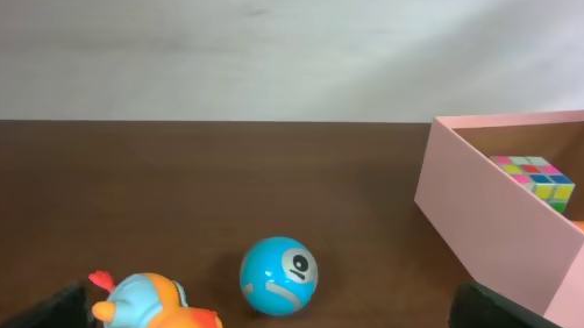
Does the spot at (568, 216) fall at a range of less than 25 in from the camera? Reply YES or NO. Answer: YES
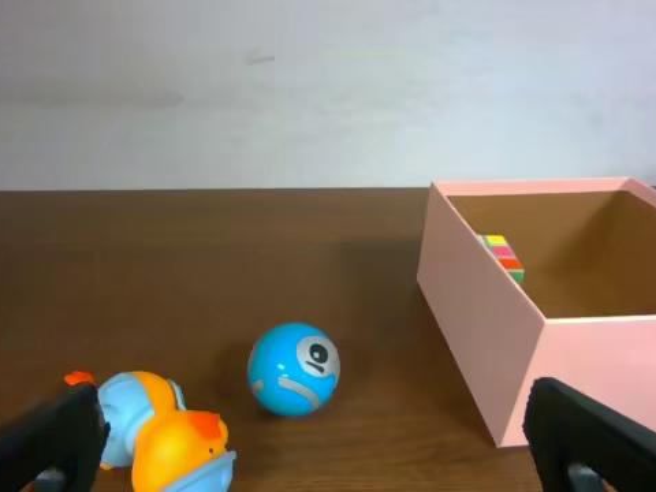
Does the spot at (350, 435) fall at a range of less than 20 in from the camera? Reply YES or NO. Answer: YES
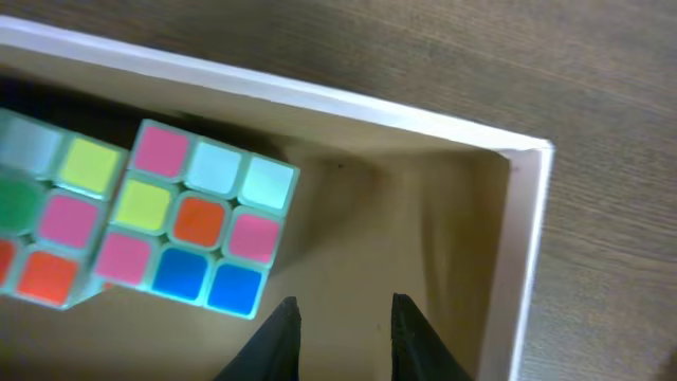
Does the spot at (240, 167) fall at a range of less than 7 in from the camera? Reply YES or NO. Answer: YES
